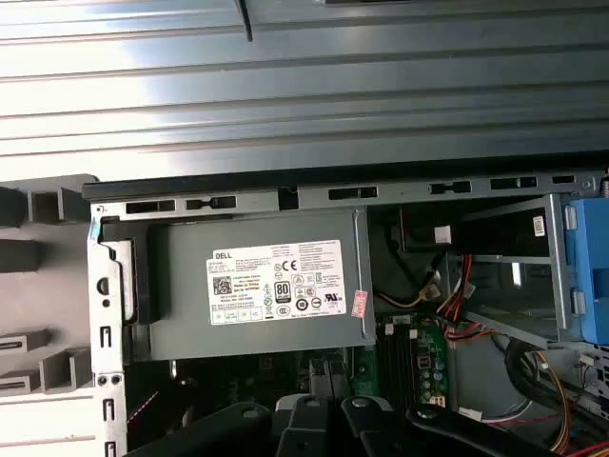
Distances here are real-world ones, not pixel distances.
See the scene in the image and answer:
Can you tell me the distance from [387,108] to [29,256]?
0.379 meters

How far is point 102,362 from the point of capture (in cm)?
19.7

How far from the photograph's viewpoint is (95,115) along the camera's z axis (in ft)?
1.242

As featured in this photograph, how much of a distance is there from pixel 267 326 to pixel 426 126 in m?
0.276

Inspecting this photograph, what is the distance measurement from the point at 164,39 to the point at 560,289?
40.9cm

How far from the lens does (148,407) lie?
0.793 ft

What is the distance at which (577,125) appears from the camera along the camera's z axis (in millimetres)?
386

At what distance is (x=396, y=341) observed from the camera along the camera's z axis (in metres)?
0.350

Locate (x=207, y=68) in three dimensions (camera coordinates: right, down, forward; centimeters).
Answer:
(-9.9, -16.9, 38.3)

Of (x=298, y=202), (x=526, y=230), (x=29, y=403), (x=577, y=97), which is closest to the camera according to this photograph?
(x=298, y=202)

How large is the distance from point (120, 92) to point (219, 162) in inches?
4.91

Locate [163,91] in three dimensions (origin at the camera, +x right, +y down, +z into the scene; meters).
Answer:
(-0.144, -0.144, 0.381)

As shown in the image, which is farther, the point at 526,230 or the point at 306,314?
the point at 526,230

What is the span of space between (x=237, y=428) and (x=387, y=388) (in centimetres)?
28.7

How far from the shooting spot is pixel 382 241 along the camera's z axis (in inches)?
14.49

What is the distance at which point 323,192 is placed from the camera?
0.209 metres

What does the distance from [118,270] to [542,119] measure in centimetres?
41.7

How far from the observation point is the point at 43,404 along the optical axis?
36.4cm

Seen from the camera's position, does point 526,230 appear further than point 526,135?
No

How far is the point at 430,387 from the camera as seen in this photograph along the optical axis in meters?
0.348

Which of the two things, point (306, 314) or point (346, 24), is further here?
point (346, 24)

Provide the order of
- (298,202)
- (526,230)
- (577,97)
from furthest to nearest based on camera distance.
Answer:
(577,97), (526,230), (298,202)

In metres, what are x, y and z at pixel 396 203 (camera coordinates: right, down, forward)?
(0.051, -0.017, 0.211)
